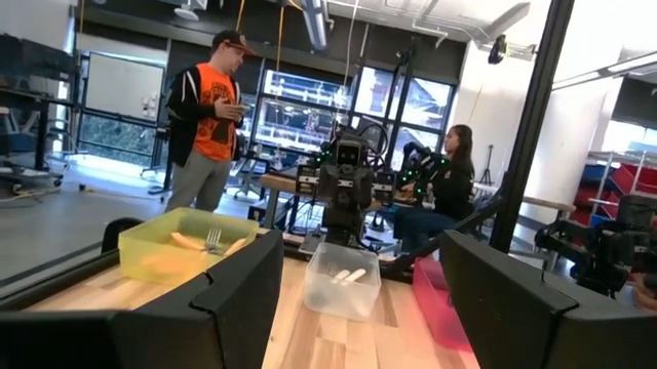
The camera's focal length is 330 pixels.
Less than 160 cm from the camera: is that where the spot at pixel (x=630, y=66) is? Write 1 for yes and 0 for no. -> 0
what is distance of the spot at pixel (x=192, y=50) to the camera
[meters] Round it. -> 4.67 m
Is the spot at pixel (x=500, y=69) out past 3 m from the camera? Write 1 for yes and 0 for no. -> 1
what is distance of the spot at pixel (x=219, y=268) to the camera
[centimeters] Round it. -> 8 cm
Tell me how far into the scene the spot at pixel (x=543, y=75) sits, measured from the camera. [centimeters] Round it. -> 70 cm
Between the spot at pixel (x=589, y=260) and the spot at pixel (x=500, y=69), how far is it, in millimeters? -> 4117 mm
